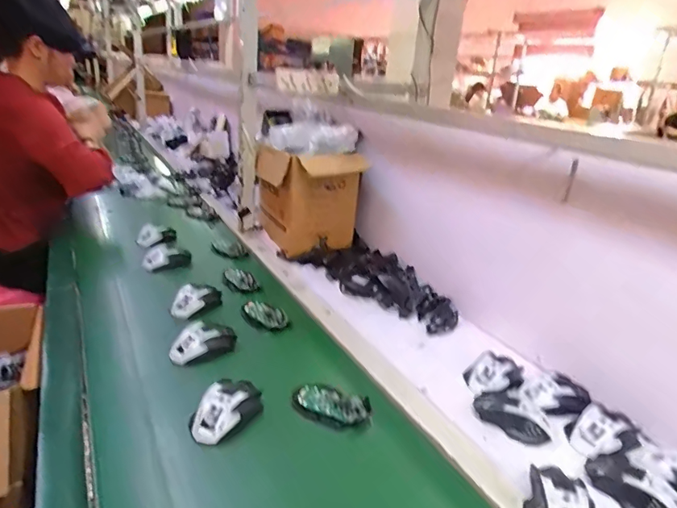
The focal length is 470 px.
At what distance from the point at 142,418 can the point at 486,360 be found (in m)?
0.56

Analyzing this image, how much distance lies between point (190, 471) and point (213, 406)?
0.264 ft

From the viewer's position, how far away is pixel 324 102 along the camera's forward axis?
1.31 m

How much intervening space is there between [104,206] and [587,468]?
4.820 ft

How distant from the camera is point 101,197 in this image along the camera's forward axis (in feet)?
4.94

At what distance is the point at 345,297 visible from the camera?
40.09 inches

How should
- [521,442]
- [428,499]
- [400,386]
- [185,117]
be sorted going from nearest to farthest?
[428,499]
[521,442]
[400,386]
[185,117]

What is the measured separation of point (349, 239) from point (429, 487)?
74.5 cm

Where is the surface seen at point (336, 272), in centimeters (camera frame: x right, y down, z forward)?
(-0.5, 4.3, 108.3)

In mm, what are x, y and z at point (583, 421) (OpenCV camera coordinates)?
(350, 238, 673)

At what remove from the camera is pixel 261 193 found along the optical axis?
1.30 metres

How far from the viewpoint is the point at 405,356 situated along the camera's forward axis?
0.83 m

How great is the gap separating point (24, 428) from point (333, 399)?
2.049ft

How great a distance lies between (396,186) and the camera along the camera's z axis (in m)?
1.19

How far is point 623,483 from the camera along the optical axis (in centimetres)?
56.7

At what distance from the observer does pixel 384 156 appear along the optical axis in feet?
3.71

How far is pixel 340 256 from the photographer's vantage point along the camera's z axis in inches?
47.35

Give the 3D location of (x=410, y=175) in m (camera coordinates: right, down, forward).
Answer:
(0.177, -0.193, 1.159)

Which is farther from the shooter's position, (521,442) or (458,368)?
(458,368)

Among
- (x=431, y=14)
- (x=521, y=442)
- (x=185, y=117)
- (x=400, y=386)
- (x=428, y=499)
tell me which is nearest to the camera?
(x=428, y=499)

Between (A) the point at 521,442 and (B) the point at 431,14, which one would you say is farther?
(B) the point at 431,14

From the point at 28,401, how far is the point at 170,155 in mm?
1599

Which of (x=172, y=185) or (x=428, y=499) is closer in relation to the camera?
(x=428, y=499)
